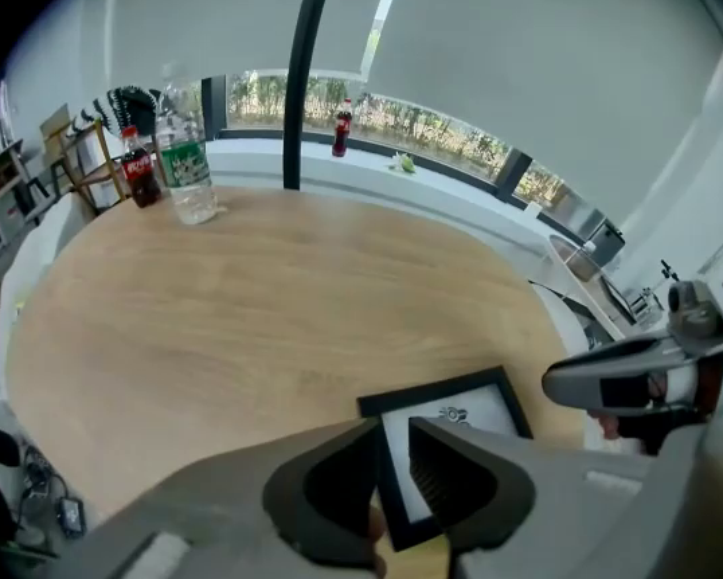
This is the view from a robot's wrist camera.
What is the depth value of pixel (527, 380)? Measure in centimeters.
17.4 centimeters
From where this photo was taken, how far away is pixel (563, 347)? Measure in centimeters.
21.9 centimeters
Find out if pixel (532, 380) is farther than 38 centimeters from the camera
no
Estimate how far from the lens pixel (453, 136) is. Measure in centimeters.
88.2 centimeters
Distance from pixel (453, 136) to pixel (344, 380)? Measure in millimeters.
1247 millimeters
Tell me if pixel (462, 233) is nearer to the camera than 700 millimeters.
yes
